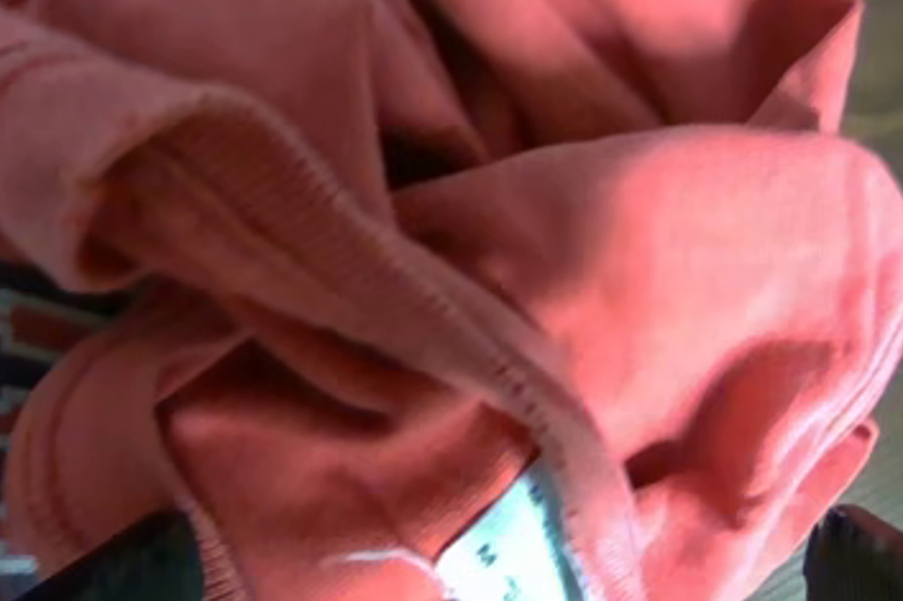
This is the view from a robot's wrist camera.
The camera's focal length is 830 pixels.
In the gripper's own frame, what is the left/right and up/down move toward the coral cloth at column 361, row 70? Give it in millimetres.
18 mm left, 47 mm up.
Could you estimate how far the coral cloth at column 361, row 70 is from the camera? Give it in millimetres.
Around 106 mm.
